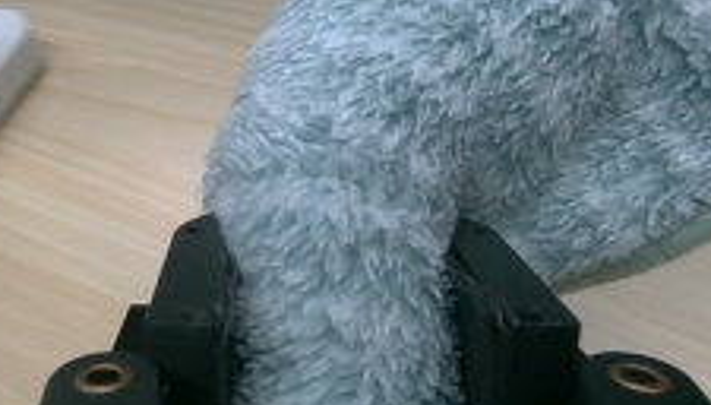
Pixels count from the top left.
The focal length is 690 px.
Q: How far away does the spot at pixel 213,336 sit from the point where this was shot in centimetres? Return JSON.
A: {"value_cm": 6.1}
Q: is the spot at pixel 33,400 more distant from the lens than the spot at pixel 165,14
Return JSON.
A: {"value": false}
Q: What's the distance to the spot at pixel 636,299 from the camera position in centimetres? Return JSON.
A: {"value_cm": 17.4}
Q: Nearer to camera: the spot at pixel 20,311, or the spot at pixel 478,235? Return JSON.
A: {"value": "spot at pixel 478,235"}
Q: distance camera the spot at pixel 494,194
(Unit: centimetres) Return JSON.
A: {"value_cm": 9.0}
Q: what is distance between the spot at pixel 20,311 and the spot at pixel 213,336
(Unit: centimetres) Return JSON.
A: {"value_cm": 14.4}
